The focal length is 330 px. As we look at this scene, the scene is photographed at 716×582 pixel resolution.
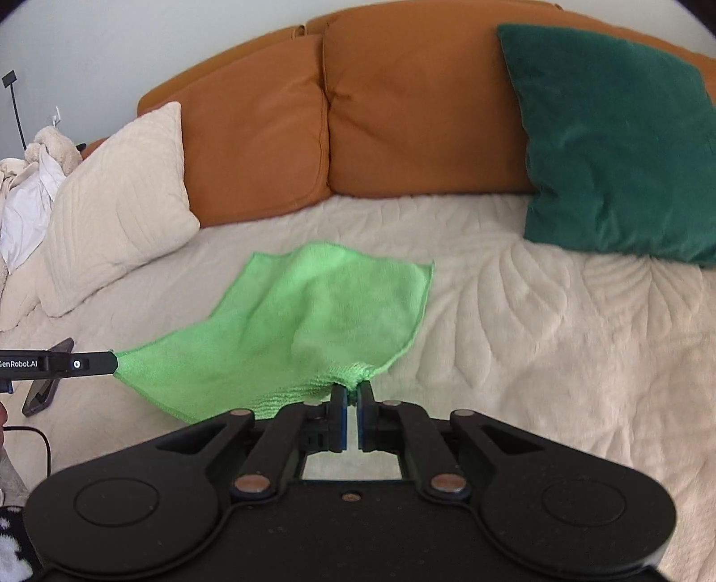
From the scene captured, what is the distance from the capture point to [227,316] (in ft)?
1.11

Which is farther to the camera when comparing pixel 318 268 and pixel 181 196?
pixel 181 196

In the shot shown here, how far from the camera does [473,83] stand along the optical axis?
1.319 feet

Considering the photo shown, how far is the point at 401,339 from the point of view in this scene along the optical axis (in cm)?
26.6

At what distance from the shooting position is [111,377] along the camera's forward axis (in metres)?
0.30

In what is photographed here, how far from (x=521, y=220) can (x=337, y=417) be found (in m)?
0.38

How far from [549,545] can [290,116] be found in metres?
0.64

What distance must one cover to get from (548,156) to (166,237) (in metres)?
0.55

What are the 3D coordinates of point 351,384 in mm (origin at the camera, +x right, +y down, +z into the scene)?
(0, 30, 131)

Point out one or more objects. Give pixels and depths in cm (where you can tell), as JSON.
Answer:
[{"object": "dark green cushion", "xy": [618, 143]}, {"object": "cream pillow", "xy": [117, 202], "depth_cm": 44.7}, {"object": "green microfibre towel", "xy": [313, 318], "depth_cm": 29.8}, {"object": "cream quilted sofa cover", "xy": [537, 323], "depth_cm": 24.2}]

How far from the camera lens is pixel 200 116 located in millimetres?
585

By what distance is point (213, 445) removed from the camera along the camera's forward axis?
0.07 metres

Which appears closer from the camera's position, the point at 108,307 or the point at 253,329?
the point at 253,329

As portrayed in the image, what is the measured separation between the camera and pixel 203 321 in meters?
0.34

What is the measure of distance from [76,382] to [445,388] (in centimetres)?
43.1

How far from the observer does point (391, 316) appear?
0.939 ft

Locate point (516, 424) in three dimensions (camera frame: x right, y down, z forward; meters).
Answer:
(0.104, 0.073, 0.184)

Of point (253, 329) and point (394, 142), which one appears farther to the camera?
point (394, 142)
